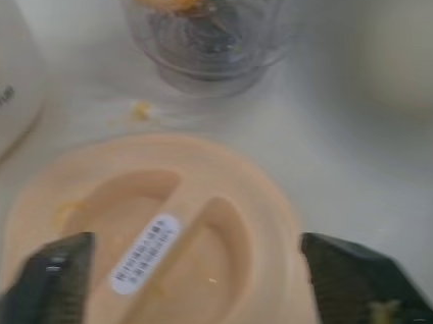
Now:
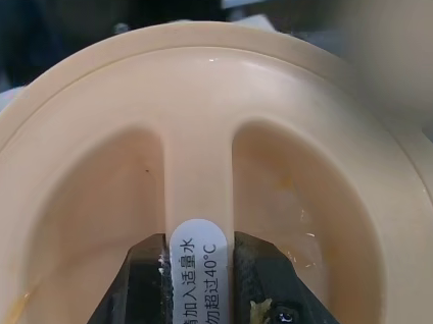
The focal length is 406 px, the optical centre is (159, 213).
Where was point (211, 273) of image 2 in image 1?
moved
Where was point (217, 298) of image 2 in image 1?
moved
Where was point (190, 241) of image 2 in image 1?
moved
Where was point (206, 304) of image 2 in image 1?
moved
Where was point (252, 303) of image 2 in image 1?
on the gripper
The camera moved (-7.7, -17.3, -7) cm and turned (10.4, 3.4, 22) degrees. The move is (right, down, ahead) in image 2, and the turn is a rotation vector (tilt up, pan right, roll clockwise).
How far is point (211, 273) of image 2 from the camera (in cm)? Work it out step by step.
In image 1: it moved, so can't triangulate
Depth: about 8.7 cm
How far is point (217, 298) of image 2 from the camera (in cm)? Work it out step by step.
In image 1: it moved, so can't triangulate
Depth: about 8.7 cm
